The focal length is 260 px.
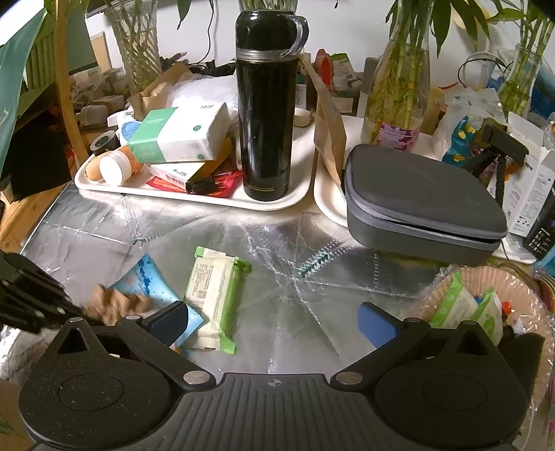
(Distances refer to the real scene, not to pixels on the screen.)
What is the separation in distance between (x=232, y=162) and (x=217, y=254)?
15.7 cm

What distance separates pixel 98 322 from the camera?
0.193 metres

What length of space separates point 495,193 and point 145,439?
489 millimetres

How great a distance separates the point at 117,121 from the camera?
1.507 ft

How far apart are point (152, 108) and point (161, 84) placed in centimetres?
6.7

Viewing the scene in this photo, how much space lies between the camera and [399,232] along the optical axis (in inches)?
9.31

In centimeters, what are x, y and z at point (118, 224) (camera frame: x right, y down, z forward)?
(-22.6, -2.5, 32.8)

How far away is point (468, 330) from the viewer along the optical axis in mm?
71

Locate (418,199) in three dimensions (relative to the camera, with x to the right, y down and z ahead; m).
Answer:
(0.152, -0.045, 0.242)

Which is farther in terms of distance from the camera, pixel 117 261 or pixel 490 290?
pixel 117 261

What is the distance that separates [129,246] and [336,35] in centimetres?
81.5

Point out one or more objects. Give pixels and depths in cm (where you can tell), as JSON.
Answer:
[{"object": "wrapped basket", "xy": [520, 294]}, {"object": "white tray", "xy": [277, 202], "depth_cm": 33.4}, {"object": "grey zip case", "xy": [422, 204], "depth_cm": 23.6}, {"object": "black flask", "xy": [266, 103], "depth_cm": 24.2}]

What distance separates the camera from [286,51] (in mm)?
192

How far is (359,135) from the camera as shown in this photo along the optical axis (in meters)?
0.456

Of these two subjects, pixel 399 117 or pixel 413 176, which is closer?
pixel 413 176

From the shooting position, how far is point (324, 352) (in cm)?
23.3

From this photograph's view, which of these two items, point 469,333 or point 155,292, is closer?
point 469,333

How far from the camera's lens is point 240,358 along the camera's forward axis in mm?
230
